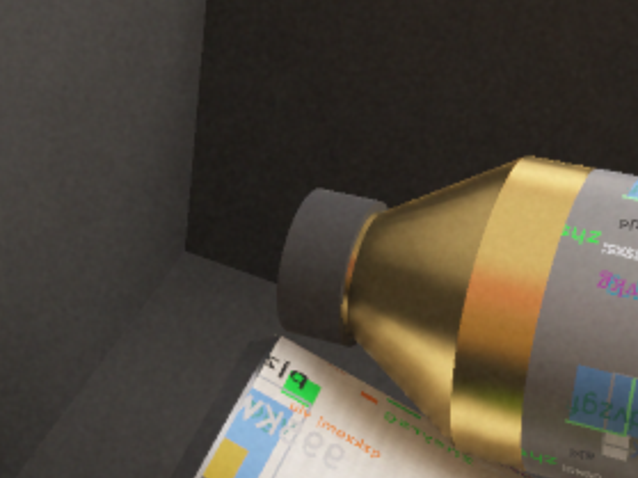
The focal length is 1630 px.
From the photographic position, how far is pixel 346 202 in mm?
326

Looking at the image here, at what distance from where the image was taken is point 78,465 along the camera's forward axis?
0.45m

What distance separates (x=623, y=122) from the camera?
1.430ft

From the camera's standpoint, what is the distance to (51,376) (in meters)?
0.44

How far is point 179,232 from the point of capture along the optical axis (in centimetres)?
51.0

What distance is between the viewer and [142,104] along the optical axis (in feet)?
1.44
